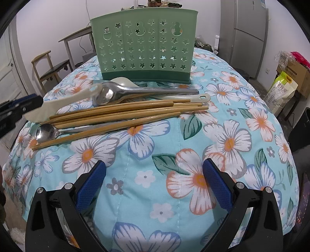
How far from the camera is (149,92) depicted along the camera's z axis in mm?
168

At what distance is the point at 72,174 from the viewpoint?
98mm

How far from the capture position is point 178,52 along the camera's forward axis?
0.171m

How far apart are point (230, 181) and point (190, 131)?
0.073 meters

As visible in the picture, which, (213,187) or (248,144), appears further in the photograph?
(248,144)

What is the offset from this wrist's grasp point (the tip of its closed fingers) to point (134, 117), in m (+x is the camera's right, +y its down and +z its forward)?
(-0.025, -0.050, 0.017)

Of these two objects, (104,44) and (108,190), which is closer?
(108,190)

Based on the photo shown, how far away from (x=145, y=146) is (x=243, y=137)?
12.3 centimetres

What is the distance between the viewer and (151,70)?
202mm

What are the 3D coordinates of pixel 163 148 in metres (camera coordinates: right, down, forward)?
(0.010, 0.021, 0.118)

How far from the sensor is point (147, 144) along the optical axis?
0.400 ft

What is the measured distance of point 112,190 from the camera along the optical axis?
0.294ft

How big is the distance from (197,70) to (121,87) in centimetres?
18.3

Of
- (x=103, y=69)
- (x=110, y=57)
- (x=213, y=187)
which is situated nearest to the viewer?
(x=213, y=187)

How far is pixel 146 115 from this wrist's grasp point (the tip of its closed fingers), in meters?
0.056

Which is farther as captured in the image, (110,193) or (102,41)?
(102,41)

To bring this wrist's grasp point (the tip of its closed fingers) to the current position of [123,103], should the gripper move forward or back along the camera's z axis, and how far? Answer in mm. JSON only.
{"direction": "forward", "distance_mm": 27}

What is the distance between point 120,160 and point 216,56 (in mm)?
453

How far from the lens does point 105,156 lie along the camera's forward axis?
11.3cm

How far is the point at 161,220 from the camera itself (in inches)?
2.89

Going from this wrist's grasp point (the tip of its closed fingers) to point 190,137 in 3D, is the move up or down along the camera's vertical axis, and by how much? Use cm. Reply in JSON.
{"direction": "up", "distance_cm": 2.6}

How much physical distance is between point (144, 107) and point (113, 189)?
4.10 inches

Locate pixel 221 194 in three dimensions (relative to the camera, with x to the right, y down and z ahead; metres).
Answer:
(0.049, 0.048, 0.066)

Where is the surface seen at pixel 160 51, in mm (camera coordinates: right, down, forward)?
(11, -131, 173)

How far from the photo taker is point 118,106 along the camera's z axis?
15.0cm

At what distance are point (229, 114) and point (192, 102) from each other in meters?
0.058

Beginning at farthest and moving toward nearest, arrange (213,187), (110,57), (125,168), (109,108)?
1. (110,57)
2. (109,108)
3. (125,168)
4. (213,187)
